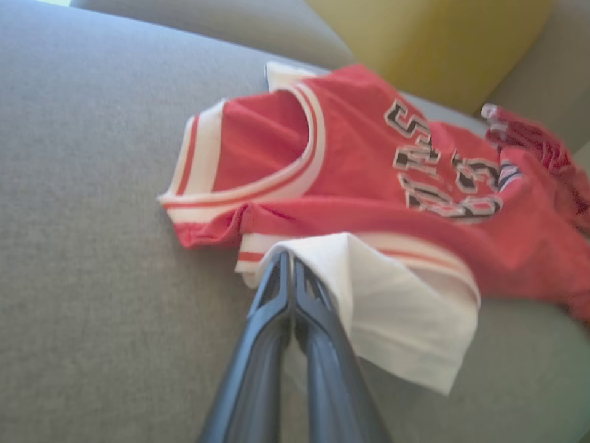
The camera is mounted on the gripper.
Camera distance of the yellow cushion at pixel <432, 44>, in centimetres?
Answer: ~64.2 centimetres
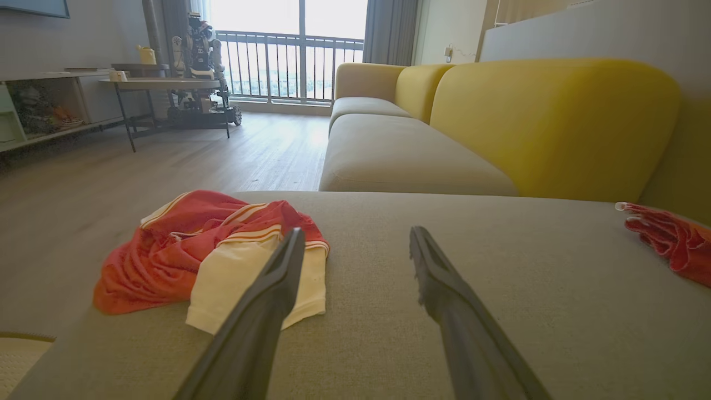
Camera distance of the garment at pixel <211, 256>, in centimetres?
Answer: ~27.9 centimetres
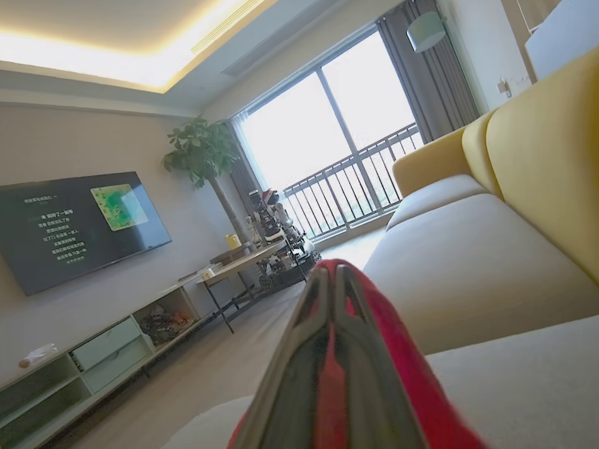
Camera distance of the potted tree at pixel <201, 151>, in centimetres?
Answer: ~372.0 centimetres
